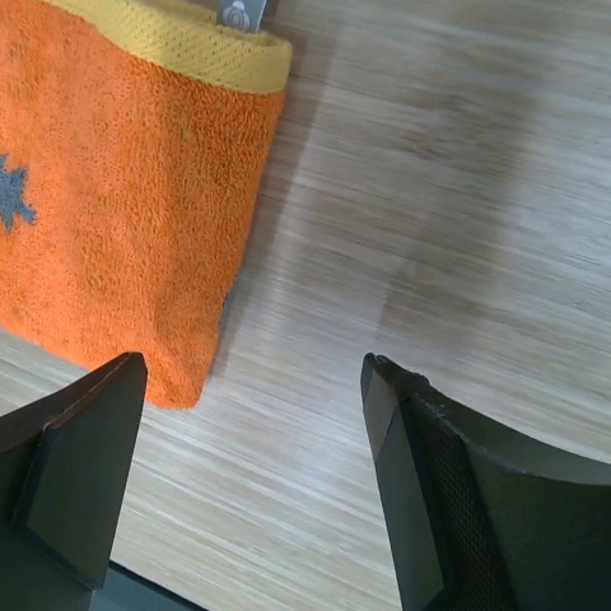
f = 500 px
**Question:** Can you tell how far the orange towel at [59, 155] is from the camera?
**Answer:** 0.149 metres

**Question:** How far must I translate sideways so my jaws align with the orange towel?
**Answer:** left by 0.058 metres

